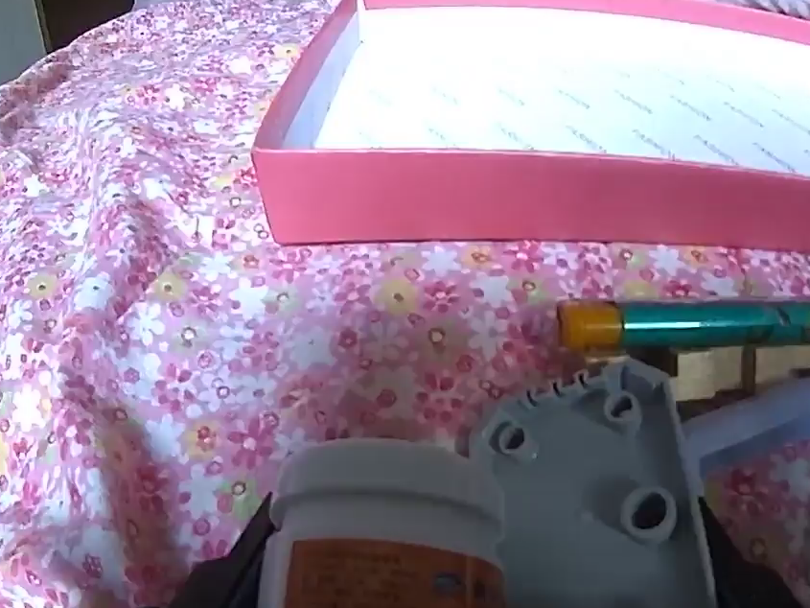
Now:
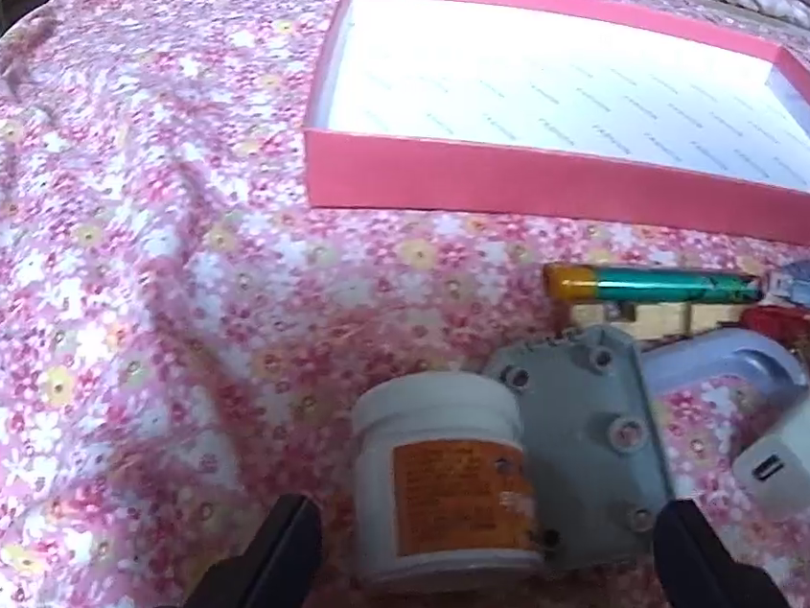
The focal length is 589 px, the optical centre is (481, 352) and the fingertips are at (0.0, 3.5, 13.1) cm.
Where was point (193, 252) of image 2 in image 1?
[131, 303]
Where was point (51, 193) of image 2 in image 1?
[17, 239]
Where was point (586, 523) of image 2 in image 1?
out of view
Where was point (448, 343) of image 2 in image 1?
[422, 414]
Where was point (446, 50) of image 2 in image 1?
[461, 60]
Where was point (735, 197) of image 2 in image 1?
out of view
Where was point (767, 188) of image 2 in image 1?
out of view
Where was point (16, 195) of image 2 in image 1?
out of view
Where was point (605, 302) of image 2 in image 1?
[637, 351]
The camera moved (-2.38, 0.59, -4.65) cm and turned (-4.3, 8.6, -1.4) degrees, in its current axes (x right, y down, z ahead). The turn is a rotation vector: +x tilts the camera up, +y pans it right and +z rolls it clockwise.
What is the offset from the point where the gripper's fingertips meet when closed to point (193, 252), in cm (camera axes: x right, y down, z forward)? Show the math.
Same point in image 1: (131, 303)
Lens distortion: too large to triangulate
Estimated depth ≈ 17.0 cm
Right of the camera ≈ -9.2 cm
Down from the camera ≈ -3.2 cm
Offset = (right, down, depth) - fingertips = (-9.2, -3.2, 17.0) - (0.0, 3.5, 13.1) = (-9.2, -6.7, 3.9) cm
Between the fingers? no
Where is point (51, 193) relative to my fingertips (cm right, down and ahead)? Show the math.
Same point in image 1: (17, 239)
Lens distortion: too large to triangulate
Estimated depth ≈ 18.0 cm
Right of the camera ≈ -17.0 cm
Down from the camera ≈ -6.3 cm
Offset = (right, down, depth) - fingertips = (-17.0, -6.3, 18.0) - (0.0, 3.5, 13.1) = (-17.0, -9.8, 4.9) cm
Between the fingers? no
